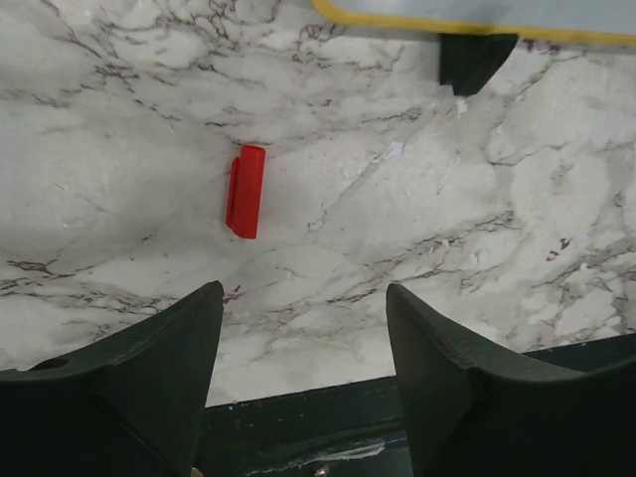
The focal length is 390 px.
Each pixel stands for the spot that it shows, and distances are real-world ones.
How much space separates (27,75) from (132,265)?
0.085 m

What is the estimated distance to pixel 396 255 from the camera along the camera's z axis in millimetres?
223

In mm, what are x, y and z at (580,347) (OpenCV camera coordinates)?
(215, 86, 318)

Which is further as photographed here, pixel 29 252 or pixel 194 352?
pixel 29 252

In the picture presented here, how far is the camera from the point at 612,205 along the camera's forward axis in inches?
10.15

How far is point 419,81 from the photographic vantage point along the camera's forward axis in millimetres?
184

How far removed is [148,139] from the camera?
16.1 cm

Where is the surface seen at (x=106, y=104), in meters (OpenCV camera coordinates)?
(-0.084, -0.054, 0.151)

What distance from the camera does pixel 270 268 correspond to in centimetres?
20.3

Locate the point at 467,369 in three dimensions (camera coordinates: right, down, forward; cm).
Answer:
(2.6, 2.3, 6.9)

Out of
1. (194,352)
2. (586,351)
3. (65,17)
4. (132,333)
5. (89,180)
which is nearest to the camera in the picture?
(132,333)

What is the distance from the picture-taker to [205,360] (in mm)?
126

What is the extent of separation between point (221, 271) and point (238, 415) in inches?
3.99

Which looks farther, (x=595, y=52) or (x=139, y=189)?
(x=595, y=52)

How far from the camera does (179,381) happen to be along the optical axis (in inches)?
4.05

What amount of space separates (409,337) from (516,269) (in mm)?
179

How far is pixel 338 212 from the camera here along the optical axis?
0.658ft

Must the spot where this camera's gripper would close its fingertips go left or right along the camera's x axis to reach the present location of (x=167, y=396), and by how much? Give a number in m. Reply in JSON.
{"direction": "left", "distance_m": 0.031}

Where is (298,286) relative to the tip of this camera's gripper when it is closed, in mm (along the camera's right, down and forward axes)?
(-6, 5, 63)

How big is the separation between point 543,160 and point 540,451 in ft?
0.699

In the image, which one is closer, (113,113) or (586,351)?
(113,113)

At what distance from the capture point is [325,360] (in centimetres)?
24.0

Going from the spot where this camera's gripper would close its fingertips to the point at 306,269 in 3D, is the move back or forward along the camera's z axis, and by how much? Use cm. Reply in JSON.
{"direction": "forward", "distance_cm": 6.0}

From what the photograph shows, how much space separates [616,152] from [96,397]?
11.54 inches

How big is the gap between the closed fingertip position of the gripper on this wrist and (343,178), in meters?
0.070

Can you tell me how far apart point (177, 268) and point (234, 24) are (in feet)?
0.363

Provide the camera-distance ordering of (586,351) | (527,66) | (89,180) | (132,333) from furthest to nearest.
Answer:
(586,351) → (527,66) → (89,180) → (132,333)
